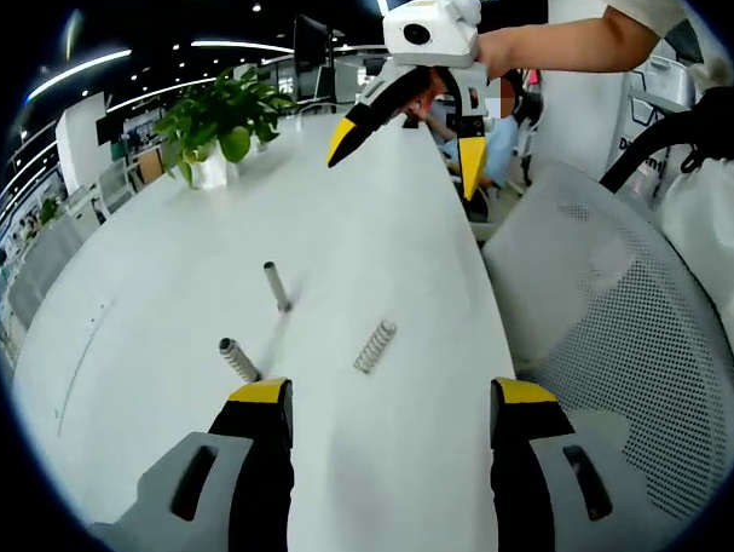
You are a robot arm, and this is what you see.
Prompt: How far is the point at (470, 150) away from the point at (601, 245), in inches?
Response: ~6.1 inches.

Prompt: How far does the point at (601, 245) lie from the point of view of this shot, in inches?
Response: ~6.4 inches.

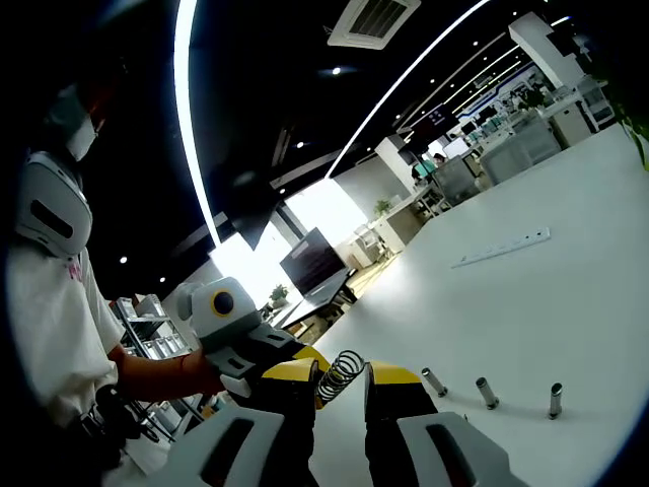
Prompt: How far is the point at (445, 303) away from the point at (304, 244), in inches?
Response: ~28.6 inches.

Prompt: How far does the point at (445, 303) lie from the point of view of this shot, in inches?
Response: ~16.3 inches.

